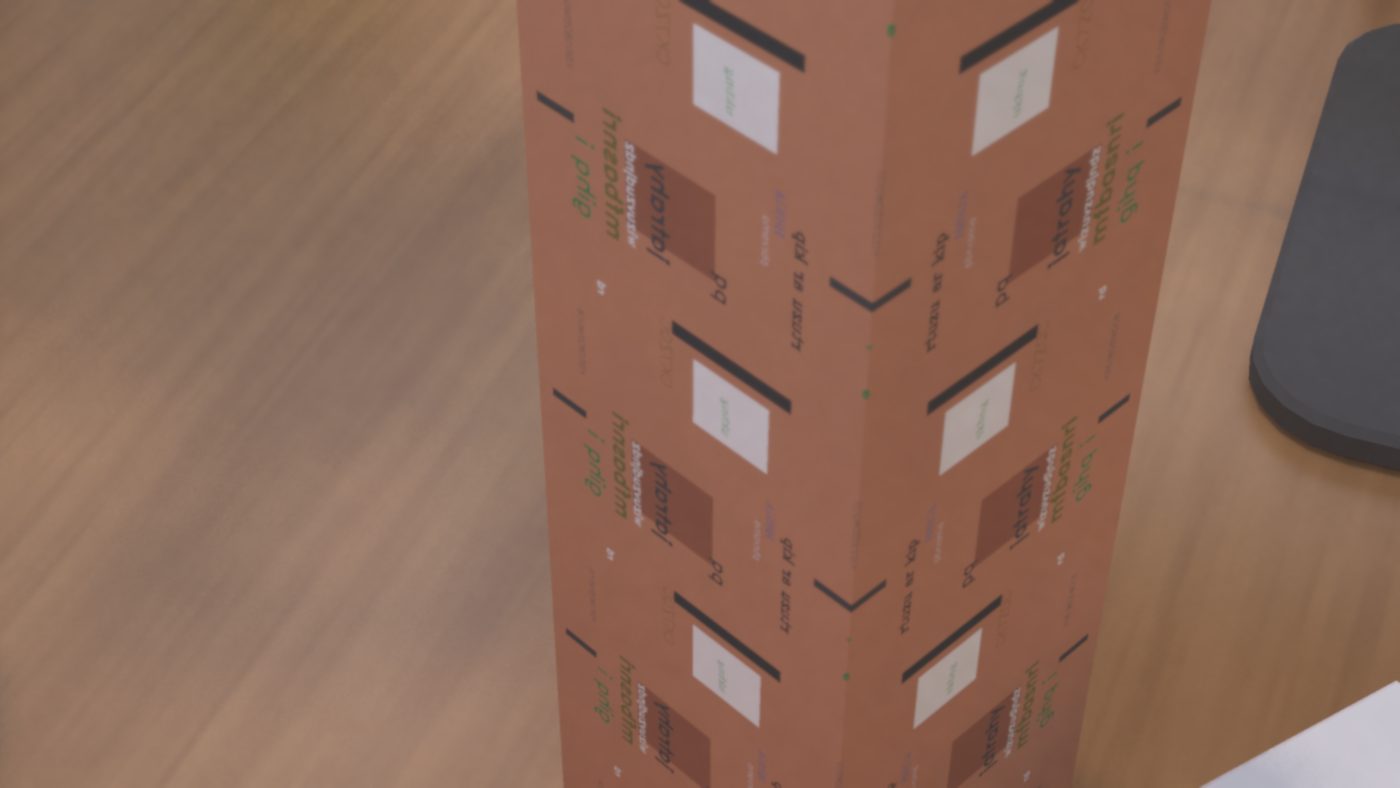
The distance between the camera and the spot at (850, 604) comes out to 0.339 meters.
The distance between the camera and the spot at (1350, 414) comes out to 0.513 meters.
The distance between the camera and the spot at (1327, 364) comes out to 0.525 meters.
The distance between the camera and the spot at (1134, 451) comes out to 0.518 meters.
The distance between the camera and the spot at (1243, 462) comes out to 0.516 meters.
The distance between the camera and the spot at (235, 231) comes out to 0.575 meters.
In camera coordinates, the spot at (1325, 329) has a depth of 0.534 meters.
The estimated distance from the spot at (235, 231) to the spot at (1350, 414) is 0.269 meters.
